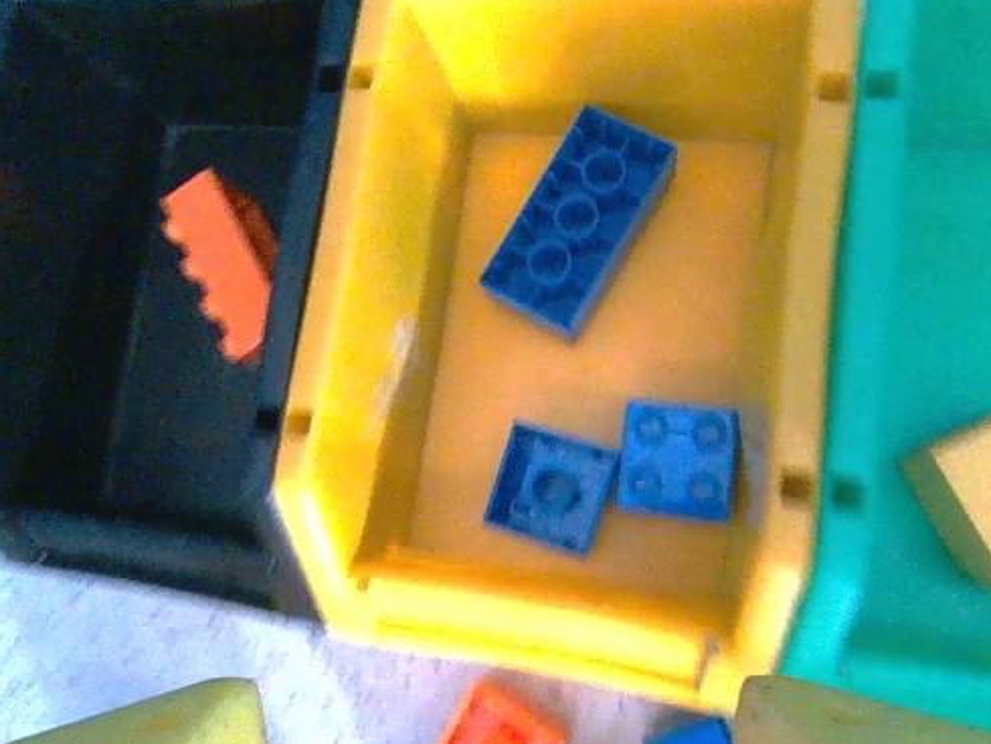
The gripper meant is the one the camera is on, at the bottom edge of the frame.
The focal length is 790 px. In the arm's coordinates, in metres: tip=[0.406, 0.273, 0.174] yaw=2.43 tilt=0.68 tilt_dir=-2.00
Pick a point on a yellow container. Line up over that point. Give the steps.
Yellow container: pixel (723, 53)
Going straight down, the gripper lands at: (596, 638)
Offset right in the picture: about 0.041 m
Offset up in the picture: about 0.147 m
Picture right, in the arm's axes = (cos(yaw), sin(yaw)) = (cos(2.43), sin(2.43)) = (-0.757, 0.653)
Picture up, in the arm's axes = (-sin(yaw), cos(yaw)) = (-0.653, -0.757)
Move = offset right * picture right + offset up * picture up = 0.041 * (-0.757, 0.653) + 0.147 * (-0.653, -0.757) = (-0.127, -0.085) m
New position = tip + move = (0.406, 0.273) + (-0.127, -0.085) = (0.279, 0.188) m
Distance to move = sqrt((-0.127)^2 + (-0.085)^2) = 0.153 m
Already lined up (within 0.02 m)? 0.153 >= 0.02, so no
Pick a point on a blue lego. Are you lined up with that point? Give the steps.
Blue lego: pixel (678, 447)
Going straight down, the gripper lands at: (596, 638)
Offset right in the picture: about 0.024 m
Offset up in the picture: about 0.051 m
Picture right, in the arm's axes = (cos(yaw), sin(yaw)) = (cos(2.43), sin(2.43)) = (-0.757, 0.653)
Picture up, in the arm's axes = (-sin(yaw), cos(yaw)) = (-0.653, -0.757)
Move = offset right * picture right + offset up * picture up = 0.024 * (-0.757, 0.653) + 0.051 * (-0.653, -0.757) = (-0.051, -0.023) m
New position = tip + move = (0.406, 0.273) + (-0.051, -0.023) = (0.355, 0.250) m
Distance to move = sqrt((-0.051)^2 + (-0.023)^2) = 0.056 m
Lined up (within 0.02 m)? 0.056 >= 0.02, so no
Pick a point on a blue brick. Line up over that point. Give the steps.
Blue brick: pixel (557, 259)
Going straight down, the gripper lands at: (596, 638)
Offset right in the picture: about -0.010 m
Offset up in the picture: about 0.111 m
Picture right, in the arm's axes = (cos(yaw), sin(yaw)) = (cos(2.43), sin(2.43)) = (-0.757, 0.653)
Picture up, in the arm's axes = (-sin(yaw), cos(yaw)) = (-0.653, -0.757)
Move = offset right * picture right + offset up * picture up = -0.010 * (-0.757, 0.653) + 0.111 * (-0.653, -0.757) = (-0.065, -0.091) m
New position = tip + move = (0.406, 0.273) + (-0.065, -0.091) = (0.341, 0.182) m
Distance to move = sqrt((-0.065)^2 + (-0.091)^2) = 0.112 m
Already lined up (within 0.02 m)? 0.112 >= 0.02, so no
